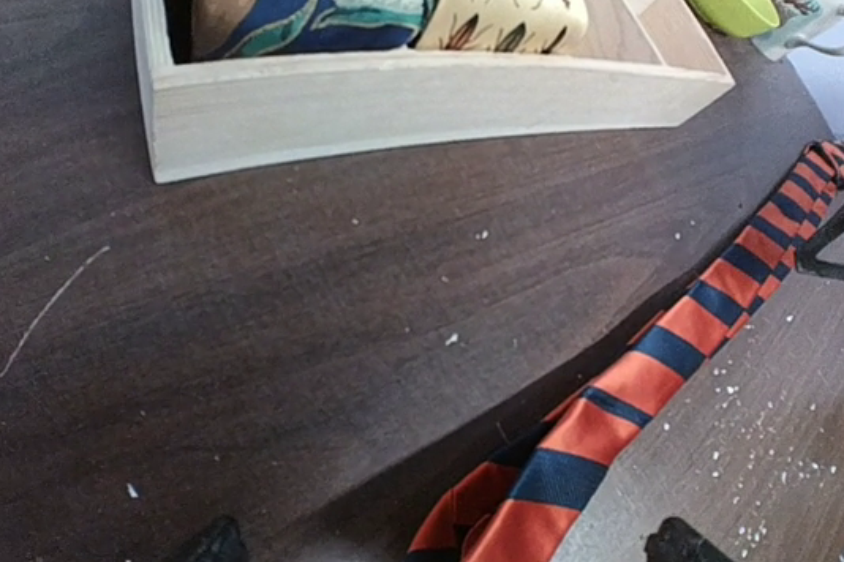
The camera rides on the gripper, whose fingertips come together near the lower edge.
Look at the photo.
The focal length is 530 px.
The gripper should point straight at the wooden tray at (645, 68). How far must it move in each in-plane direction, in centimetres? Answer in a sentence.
Shift 9.3 centimetres to the right and 8.4 centimetres up.
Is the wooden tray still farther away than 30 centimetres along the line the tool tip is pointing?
No.
